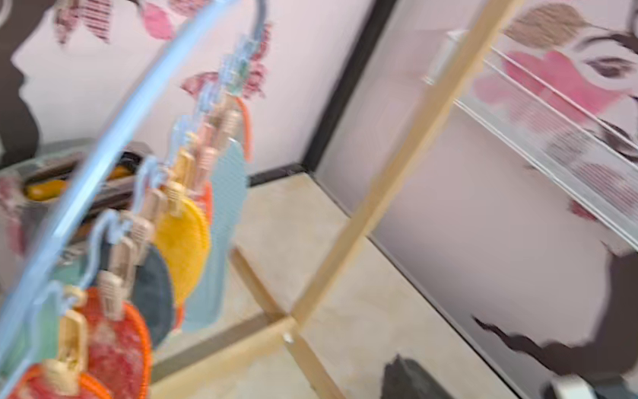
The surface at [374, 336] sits 847 mm from the camera.
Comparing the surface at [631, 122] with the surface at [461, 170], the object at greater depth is the surface at [461, 170].
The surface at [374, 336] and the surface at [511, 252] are 251 mm apart.
